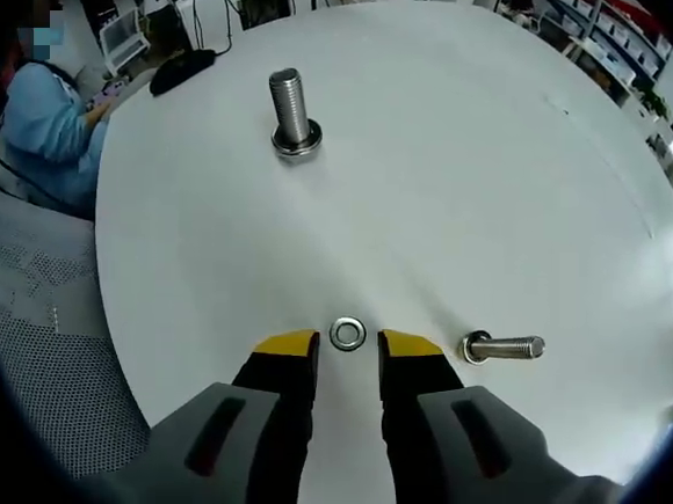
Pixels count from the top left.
Prompt: 1 centimeter of clearance, enough for the washer?
Response: No

Prompt: Nearer to camera: the upright threaded stud, or the loose bolt?
Response: The loose bolt

Prompt: Order the washer and the white table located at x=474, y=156 by distance to the camera: which is closest?
Response: The washer

